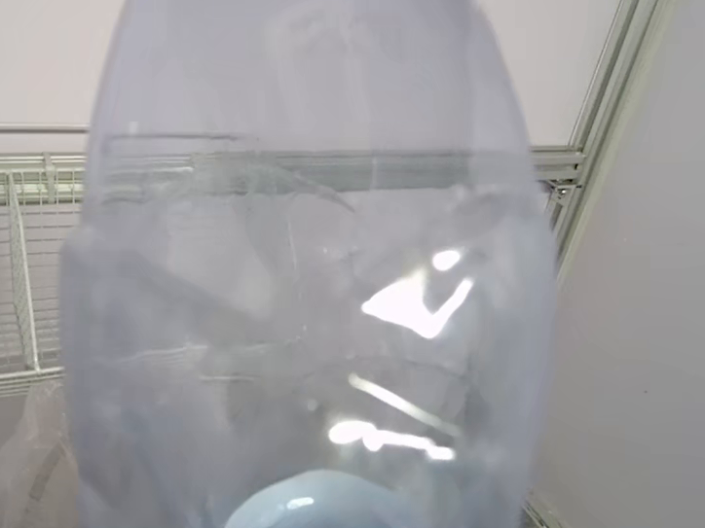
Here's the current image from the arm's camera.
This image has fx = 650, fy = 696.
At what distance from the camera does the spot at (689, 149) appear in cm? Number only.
75.7
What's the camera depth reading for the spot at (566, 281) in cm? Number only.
90.5
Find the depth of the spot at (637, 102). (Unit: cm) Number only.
80.8
